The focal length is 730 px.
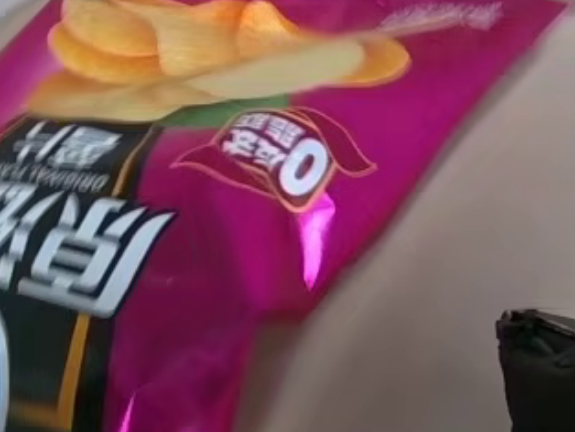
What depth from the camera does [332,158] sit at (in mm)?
133

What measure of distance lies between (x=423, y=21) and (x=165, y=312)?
3.52 inches

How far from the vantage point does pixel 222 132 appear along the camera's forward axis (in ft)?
0.433

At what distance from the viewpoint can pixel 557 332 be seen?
92mm

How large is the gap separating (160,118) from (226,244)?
0.117 feet

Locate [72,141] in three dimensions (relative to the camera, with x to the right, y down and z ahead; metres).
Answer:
(-0.043, -0.015, 0.142)

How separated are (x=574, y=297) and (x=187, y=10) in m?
0.113

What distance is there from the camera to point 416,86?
14.7cm

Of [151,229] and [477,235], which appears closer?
[151,229]

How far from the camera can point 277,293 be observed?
0.120 m

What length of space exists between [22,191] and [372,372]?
78 millimetres

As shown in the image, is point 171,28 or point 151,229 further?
point 171,28

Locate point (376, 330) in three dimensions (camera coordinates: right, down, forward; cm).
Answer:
(1.8, 2.4, 15.4)

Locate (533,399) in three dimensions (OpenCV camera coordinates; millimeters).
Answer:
(30, 23, 93)

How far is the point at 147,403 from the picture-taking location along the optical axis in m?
0.107

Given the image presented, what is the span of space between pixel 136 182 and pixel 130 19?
7.5cm

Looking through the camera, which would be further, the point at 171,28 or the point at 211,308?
the point at 171,28

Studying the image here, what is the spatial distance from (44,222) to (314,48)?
0.070 m

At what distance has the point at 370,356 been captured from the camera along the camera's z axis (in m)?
0.150

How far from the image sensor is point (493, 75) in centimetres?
15.5

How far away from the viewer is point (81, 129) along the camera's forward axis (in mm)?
144
